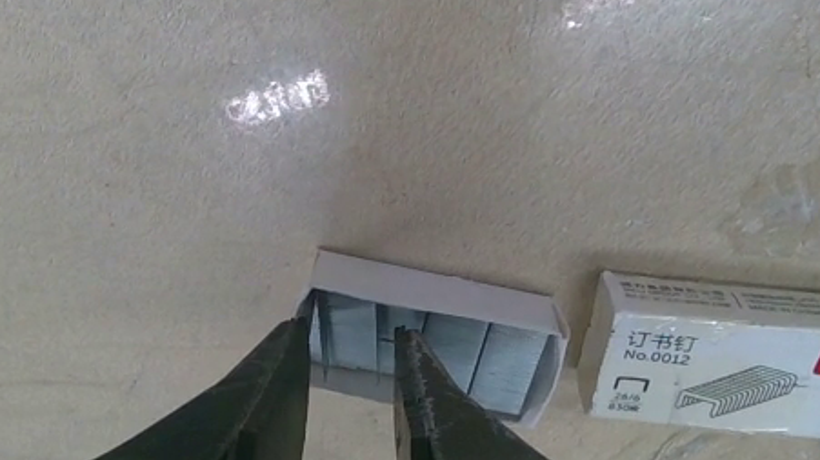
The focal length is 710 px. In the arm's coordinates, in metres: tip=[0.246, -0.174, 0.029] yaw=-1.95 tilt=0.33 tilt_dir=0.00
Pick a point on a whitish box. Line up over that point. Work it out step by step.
Whitish box: pixel (733, 353)
Where the gripper would land: (355, 317)
Gap right in the image: about 0.077 m
Gap up in the image: about 0.003 m
Image right, in the arm's axes = (cos(yaw), sin(yaw)) = (cos(-1.95), sin(-1.95)) = (-0.370, -0.929)
Image up, in the arm's axes = (-sin(yaw), cos(yaw)) = (0.929, -0.370)
Move = gap right * image right + gap up * image up = 0.077 * (-0.370, -0.929) + 0.003 * (0.929, -0.370) = (-0.026, -0.073) m
Target = tip + move = (0.246, -0.174) + (-0.026, -0.073) = (0.220, -0.247) m
Length of the move = sqrt((-0.026)^2 + (-0.073)^2) = 0.077 m
Already lined up (within 0.02 m)? 0.077 >= 0.02, so no
